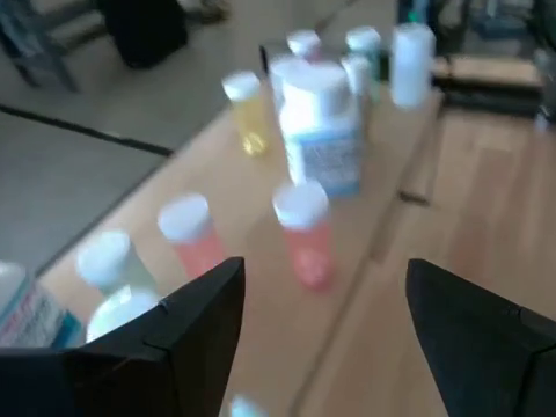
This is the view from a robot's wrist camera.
Is the point at (404, 220) nearer the camera than the orange-capped bottle seen at (301, 233) is? (yes/no)
No.
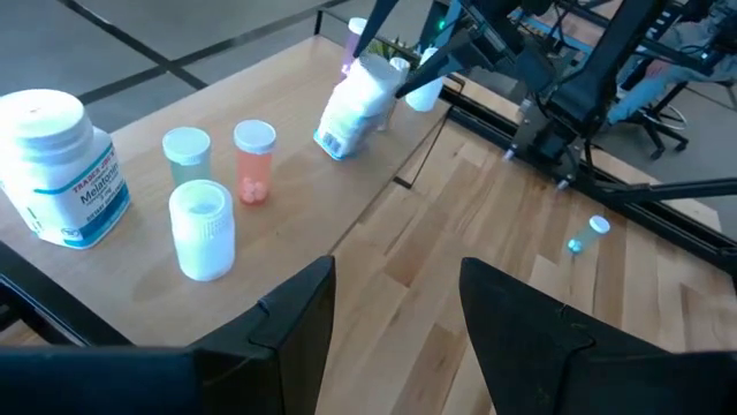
Is the large labelled white bottle seen at (52, 167) nearer the camera than the point at (219, 77) is? (yes/no)
Yes.
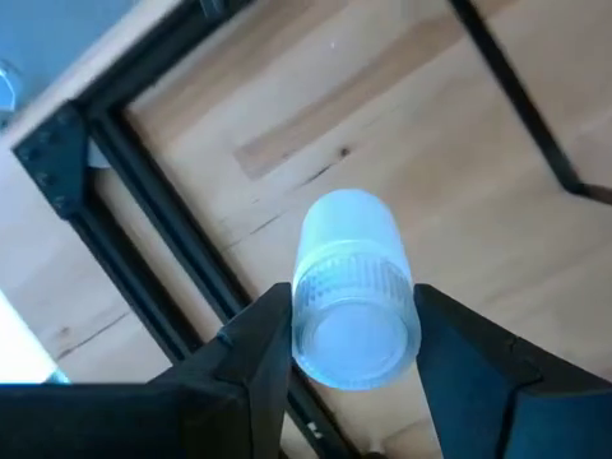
Is the point at (221, 165) nearer the camera than the small white-capped bottle seen at (351, 287) is? (yes/no)
No.
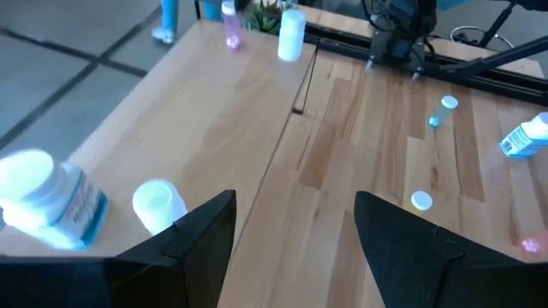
Is the point at (192, 229) nearer the camera than the point at (74, 192) is? (yes/no)
Yes.
